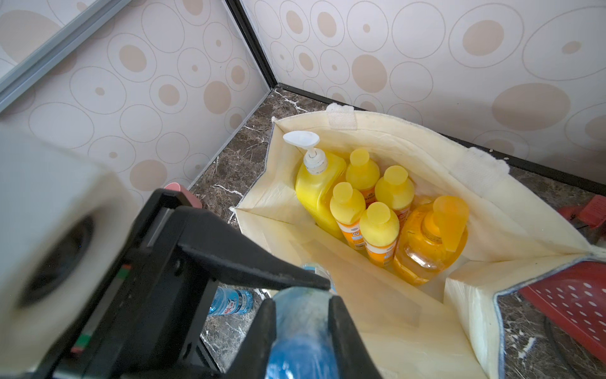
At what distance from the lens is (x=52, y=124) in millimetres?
493

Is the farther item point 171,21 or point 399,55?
point 171,21

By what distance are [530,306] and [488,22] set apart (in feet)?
1.47

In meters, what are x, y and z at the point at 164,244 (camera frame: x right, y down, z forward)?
(-0.064, 0.024, 0.099)

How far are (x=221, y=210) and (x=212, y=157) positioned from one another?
278 millimetres

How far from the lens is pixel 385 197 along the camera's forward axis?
0.30m

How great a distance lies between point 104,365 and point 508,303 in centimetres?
53.4

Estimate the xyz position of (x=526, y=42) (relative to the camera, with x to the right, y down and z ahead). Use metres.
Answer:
(0.356, -0.216, 0.334)

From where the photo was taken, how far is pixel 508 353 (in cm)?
34.2

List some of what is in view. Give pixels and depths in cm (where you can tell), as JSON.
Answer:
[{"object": "shopping bag", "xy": [394, 137], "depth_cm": 27.5}, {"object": "big yellow bottle", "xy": [315, 193], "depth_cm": 34.8}, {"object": "dish soap", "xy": [377, 210], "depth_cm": 26.6}, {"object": "amber bottle", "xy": [426, 242], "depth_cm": 27.3}, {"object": "clear water bottle", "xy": [301, 327]}]

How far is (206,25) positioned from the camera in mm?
642

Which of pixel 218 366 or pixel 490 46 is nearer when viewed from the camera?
pixel 490 46

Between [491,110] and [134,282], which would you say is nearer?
[134,282]

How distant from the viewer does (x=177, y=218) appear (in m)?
0.11

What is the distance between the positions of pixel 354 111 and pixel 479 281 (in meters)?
0.22

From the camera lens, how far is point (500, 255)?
0.25 metres

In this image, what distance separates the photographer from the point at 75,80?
0.49 metres

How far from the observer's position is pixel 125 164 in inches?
24.80
